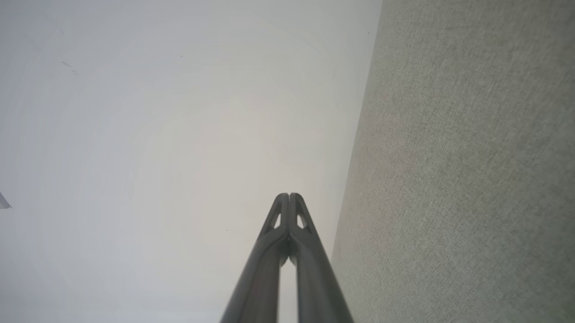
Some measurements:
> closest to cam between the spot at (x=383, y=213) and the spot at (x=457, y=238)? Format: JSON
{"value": "spot at (x=457, y=238)"}
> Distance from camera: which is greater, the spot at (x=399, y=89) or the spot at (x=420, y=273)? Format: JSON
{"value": "spot at (x=399, y=89)"}
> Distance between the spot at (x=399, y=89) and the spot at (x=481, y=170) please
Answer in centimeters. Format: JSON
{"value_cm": 13.5}
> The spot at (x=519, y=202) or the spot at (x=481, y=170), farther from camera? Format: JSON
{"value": "spot at (x=481, y=170)"}
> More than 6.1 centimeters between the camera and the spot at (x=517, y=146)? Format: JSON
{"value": true}
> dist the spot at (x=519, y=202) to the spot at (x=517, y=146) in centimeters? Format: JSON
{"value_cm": 3.1}
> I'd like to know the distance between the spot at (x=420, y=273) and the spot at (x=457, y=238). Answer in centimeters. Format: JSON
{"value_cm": 6.4}
